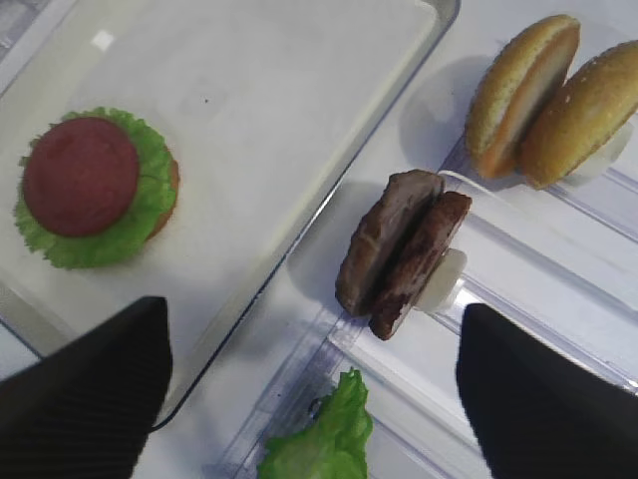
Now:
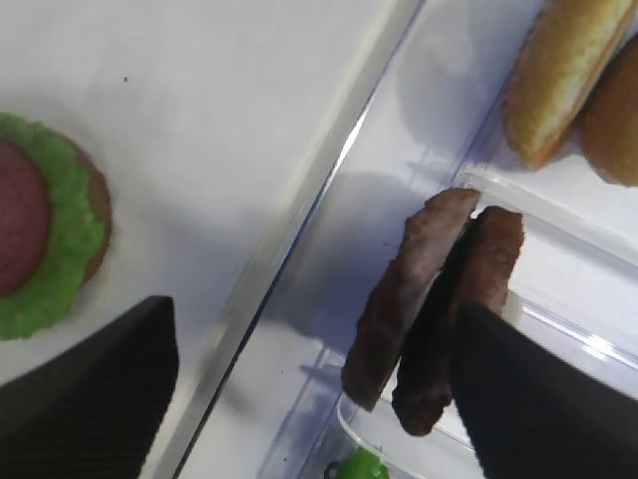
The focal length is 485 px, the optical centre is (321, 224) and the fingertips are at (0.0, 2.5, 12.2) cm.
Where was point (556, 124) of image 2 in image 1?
[491, 132]
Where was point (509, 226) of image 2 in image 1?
[458, 195]
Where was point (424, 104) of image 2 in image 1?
[416, 138]
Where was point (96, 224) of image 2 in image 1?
[170, 191]
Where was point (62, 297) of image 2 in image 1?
[134, 240]
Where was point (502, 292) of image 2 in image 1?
[448, 228]
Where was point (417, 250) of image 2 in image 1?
[394, 190]
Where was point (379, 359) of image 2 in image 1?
[362, 257]
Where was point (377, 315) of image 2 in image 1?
[364, 230]
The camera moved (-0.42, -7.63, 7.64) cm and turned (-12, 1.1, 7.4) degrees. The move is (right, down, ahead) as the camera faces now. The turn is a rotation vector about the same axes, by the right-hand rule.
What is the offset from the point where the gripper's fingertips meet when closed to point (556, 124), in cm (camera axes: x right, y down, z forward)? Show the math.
Same point in image 1: (491, 132)
Lens distortion: small
Without the rotation = (491, 132) rotated by (12, -1.1, -7.4) degrees = (471, -1)
Parallax in y = -1 - 124 = -125 px
Pixels from centre = -1 - 224 = -225 px
Depth = (focal length * move down - pixels from centre * move ahead) / parallax = (485 * (-7.63) - (-225) * 7.64) / (-125) = (-3700.55 - (-1719)) / (-125) = -1981.55 / (-125) = 15.9 cm
Right of the camera = (x - centre x) * depth / focal length = (556 - 321) * 15.9 / 485 = 7.7 cm
Down from the camera = (y - centre y) * depth / focal length = (124 - 224) * 15.9 / 485 = -3.3 cm
From the fingertips = (right, down, depth) - fingertips = (7.7, -3.3, 15.9) - (0.0, 2.5, 12.2) = (7.7, -5.8, 3.7) cm
Between the fingers? no
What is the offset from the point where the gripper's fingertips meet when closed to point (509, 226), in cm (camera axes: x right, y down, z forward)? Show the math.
Same point in image 1: (458, 195)
Lens distortion: small
Without the rotation = (458, 195) rotated by (12, -1.1, -7.4) degrees = (441, 73)
Parallax in y = 73 - 226 = -153 px
Pixels from centre = 73 - 224 = -151 px
Depth = (focal length * move down - pixels from centre * move ahead) / parallax = (485 * (-7.63) - (-151) * 7.64) / (-153) = (-3700.55 - (-1153.64)) / (-153) = -2546.91 / (-153) = 16.6 cm
Right of the camera = (x - centre x) * depth / focal length = (509 - 321) * 16.6 / 485 = 6.4 cm
Down from the camera = (y - centre y) * depth / focal length = (226 - 224) * 16.6 / 485 = 0.1 cm
From the fingertips = (right, down, depth) - fingertips = (6.4, 0.1, 16.6) - (0.0, 2.5, 12.2) = (6.4, -2.4, 4.4) cm
Between the fingers? no
